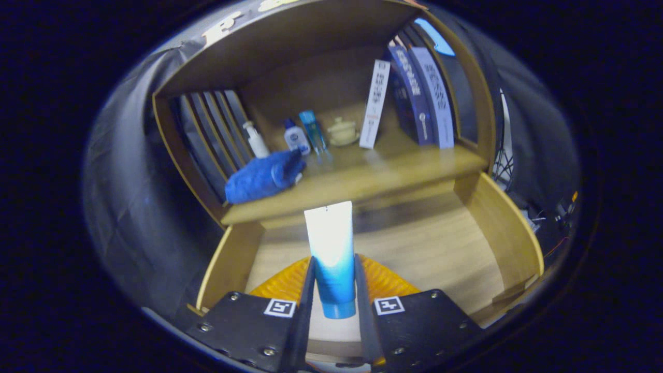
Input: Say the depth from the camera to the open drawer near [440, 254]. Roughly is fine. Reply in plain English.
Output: The depth of the open drawer near [440, 254] is 23 cm.
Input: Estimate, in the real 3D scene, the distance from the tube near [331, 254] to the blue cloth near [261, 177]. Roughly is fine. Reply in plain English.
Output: Going straight from the tube near [331, 254] to the blue cloth near [261, 177] covers 25 cm.
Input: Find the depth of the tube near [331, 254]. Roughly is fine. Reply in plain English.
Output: The tube near [331, 254] is at a depth of 12 cm.
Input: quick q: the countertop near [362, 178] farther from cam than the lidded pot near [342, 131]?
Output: no
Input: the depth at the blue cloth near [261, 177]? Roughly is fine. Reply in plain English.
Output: The camera sees the blue cloth near [261, 177] at a depth of 30 cm.
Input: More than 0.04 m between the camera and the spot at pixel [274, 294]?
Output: yes
